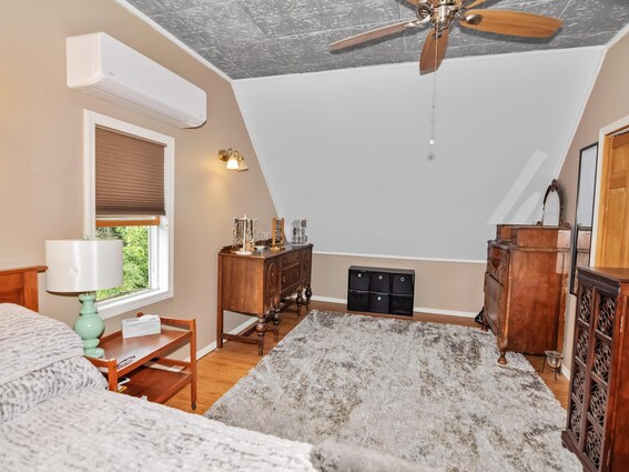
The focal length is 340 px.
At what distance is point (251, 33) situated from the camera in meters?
2.61

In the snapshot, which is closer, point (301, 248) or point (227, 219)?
point (227, 219)

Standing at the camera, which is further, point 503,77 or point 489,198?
point 489,198

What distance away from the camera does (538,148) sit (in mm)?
3480

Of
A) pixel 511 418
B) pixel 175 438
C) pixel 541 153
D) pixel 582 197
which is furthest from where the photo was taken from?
pixel 541 153

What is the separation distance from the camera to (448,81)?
3.12 meters

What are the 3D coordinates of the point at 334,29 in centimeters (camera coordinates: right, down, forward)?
(15, -156, 255)

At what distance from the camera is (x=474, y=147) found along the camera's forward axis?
359 centimetres

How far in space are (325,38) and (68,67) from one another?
1.79 m

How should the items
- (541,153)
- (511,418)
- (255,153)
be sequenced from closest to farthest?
1. (511,418)
2. (541,153)
3. (255,153)

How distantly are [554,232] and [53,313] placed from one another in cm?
383

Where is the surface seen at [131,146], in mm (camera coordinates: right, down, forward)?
(-1317, -647, 2408)

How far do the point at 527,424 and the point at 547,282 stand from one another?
1.34m

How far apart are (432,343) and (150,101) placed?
343cm

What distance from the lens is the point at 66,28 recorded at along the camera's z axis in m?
1.92

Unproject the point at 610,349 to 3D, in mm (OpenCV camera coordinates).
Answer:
(1440, 550, 1664)

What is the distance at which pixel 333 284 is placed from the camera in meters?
5.29

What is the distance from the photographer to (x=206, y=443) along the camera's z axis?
1.09m

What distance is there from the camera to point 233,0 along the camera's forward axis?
86.8 inches

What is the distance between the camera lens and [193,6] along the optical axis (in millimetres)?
2269

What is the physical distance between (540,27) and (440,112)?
68.0 inches

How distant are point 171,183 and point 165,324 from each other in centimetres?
117
